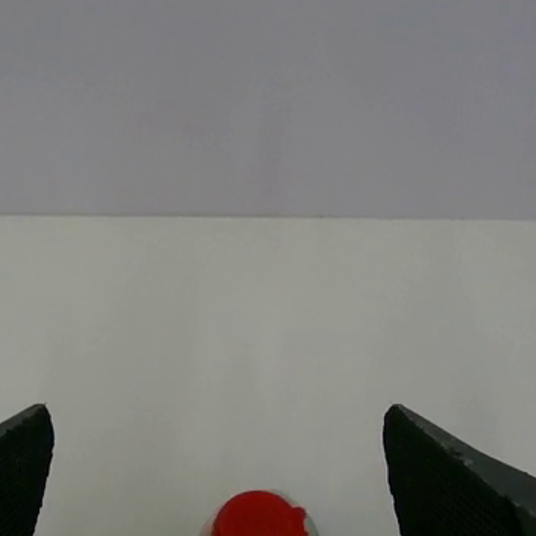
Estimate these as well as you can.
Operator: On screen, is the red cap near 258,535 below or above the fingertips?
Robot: below
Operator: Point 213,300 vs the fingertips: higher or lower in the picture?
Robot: higher
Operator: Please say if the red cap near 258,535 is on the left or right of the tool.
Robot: right
